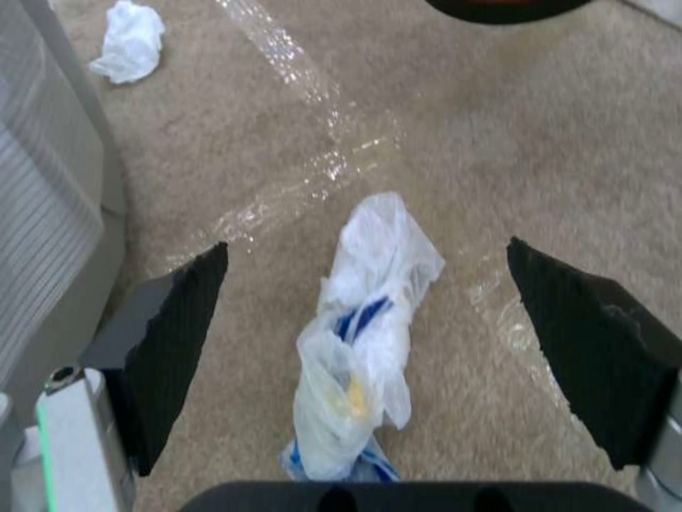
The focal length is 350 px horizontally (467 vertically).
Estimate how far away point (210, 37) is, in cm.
45.9
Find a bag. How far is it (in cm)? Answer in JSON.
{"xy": [362, 355], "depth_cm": 17.7}
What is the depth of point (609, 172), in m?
0.28
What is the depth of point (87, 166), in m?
0.22
